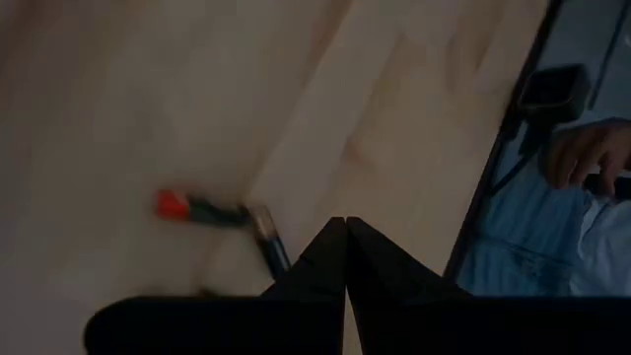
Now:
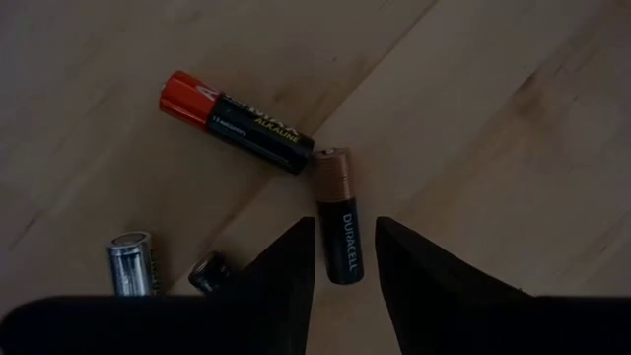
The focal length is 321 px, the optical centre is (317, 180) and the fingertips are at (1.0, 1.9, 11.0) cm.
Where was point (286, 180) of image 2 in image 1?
[236, 231]
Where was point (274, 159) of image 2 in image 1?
[228, 224]
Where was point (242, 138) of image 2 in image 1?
[209, 216]
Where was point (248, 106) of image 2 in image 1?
[209, 202]
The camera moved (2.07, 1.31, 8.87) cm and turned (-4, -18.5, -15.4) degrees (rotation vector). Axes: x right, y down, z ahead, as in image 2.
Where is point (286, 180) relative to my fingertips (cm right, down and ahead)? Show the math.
Same point in image 1: (236, 231)
Lens distortion: small
Without the rotation = (236, 231) rotated by (4, 18.5, 15.4) degrees = (333, 198)
Disparity in x = 333 - 286 = 47 px
Pixels from centre = 333 - 317 = 16 px
Depth = (focal length * move right - pixels from centre * move ahead) / disparity = (321 * 2.07 - 16 * 8.87) / 47 = (664.47 - 141.92) / 47 = 522.55 / 47 = 11.1 cm
Right of the camera = (x - centre x) * depth / focal length = (286 - 317) * 11.1 / 321 = -1.1 cm
Down from the camera = (y - centre y) * depth / focal length = (180 - 180) * 11.1 / 321 = 0.0 cm
From the fingertips = (right, down, depth) - fingertips = (-1.1, 0.0, 11.1) - (1.0, 1.9, 11.0) = (-2.1, -1.9, 0.1) cm
Between the fingers? maybe
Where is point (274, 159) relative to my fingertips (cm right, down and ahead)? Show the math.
Same point in image 1: (228, 224)
Lens distortion: small
Without the rotation = (228, 224) rotated by (4, 18.5, 15.4) degrees = (328, 190)
Disparity in x = 328 - 274 = 54 px
Pixels from centre = 328 - 317 = 11 px
Depth = (focal length * move right - pixels from centre * move ahead) / disparity = (321 * 2.07 - 11 * 8.87) / 54 = (664.47 - 97.57) / 54 = 566.9 / 54 = 10.5 cm
Right of the camera = (x - centre x) * depth / focal length = (274 - 317) * 10.5 / 321 = -1.4 cm
Down from the camera = (y - centre y) * depth / focal length = (159 - 180) * 10.5 / 321 = -0.7 cm
From the fingertips = (right, down, depth) - fingertips = (-1.4, -0.7, 10.5) - (1.0, 1.9, 11.0) = (-2.4, -2.6, -0.5) cm
Between the fingers? no
